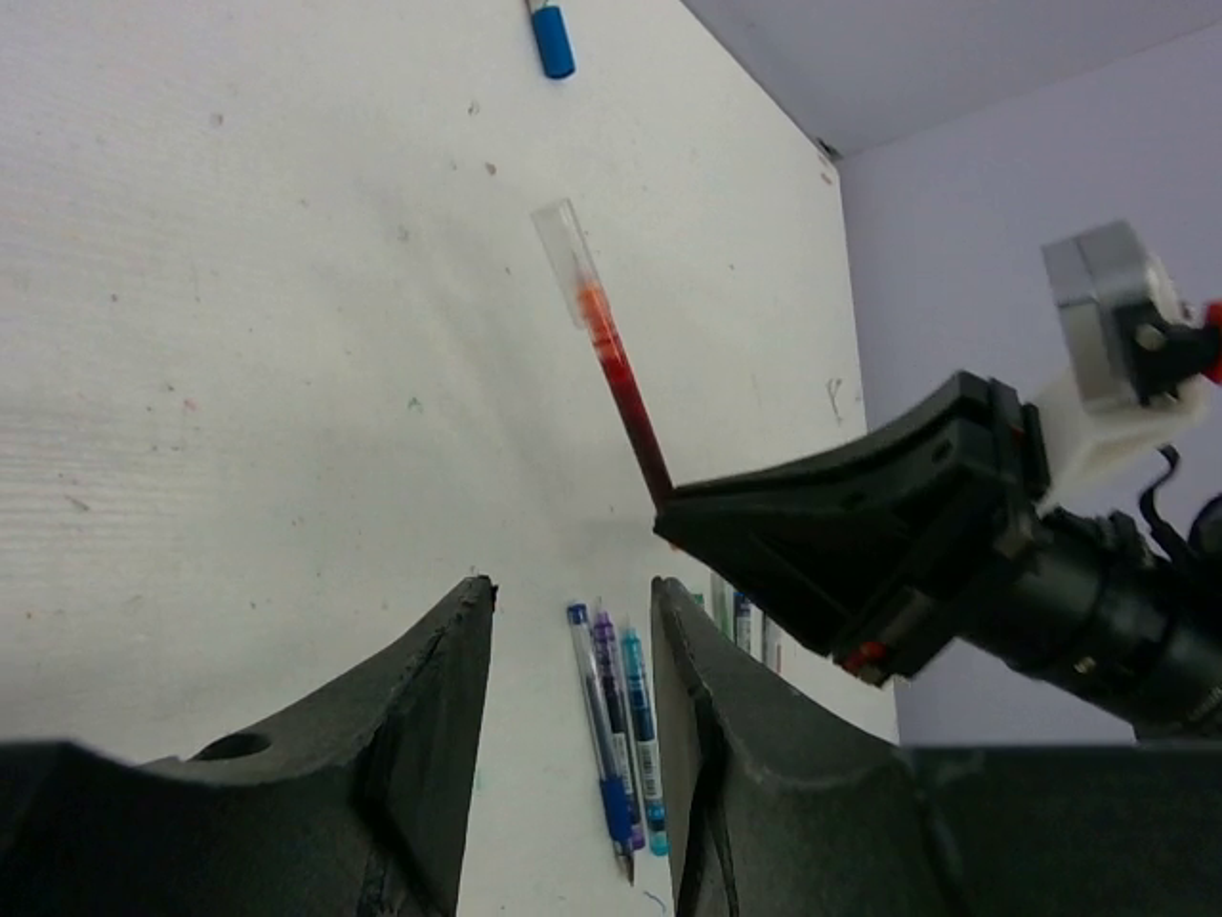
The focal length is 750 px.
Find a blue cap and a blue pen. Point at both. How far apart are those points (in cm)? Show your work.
Blue cap: pixel (554, 29), depth ≈ 37.3 cm
Blue pen: pixel (634, 658), depth ≈ 37.8 cm
Offset in the image plane ≈ 32.0 cm
Depth offset = 37.8 − 37.3 = 0.5 cm
Distance = √(offset in the image plane² + depth offset²) = √(32.0² + 0.5²) = 32.0 cm
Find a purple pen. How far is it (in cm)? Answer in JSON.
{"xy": [604, 629], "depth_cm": 36.1}
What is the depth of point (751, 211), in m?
0.59
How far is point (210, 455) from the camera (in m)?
0.22
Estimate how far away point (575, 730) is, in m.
0.34
